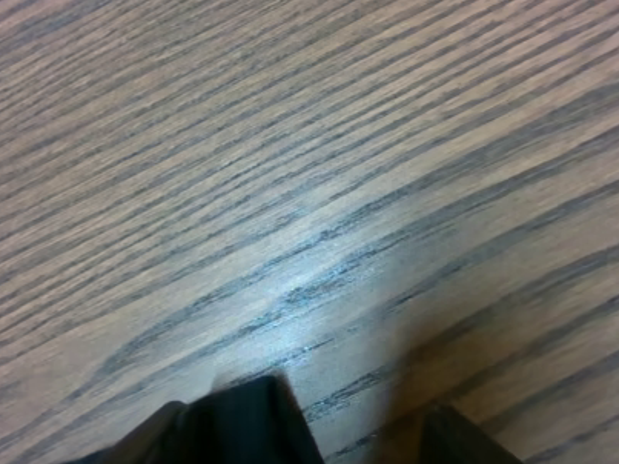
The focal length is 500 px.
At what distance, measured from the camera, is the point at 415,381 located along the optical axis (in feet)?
0.34

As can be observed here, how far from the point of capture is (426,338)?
0.343 ft

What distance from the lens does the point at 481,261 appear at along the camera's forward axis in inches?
4.18

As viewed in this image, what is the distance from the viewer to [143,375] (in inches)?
4.37

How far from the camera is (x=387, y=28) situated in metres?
0.12

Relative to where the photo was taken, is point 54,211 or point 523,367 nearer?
point 523,367

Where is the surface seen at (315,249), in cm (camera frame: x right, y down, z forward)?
(0.1, 0.4, 11.1)

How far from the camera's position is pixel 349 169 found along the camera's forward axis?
114mm

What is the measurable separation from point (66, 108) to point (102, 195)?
2.6cm

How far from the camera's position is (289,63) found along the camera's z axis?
0.12 m

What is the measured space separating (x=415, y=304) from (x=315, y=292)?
0.071 feet

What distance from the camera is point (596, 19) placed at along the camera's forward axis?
0.372 ft

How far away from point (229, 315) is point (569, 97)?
0.294 ft

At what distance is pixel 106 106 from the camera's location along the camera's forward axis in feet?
0.41

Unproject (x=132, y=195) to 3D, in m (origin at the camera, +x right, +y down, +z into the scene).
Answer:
(-0.043, -0.009, 0.120)

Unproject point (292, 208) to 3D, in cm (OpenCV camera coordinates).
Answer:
(-0.4, -0.5, 11.4)

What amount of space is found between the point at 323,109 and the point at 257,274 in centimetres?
4.1

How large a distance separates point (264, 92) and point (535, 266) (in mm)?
73

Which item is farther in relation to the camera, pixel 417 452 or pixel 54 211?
pixel 54 211
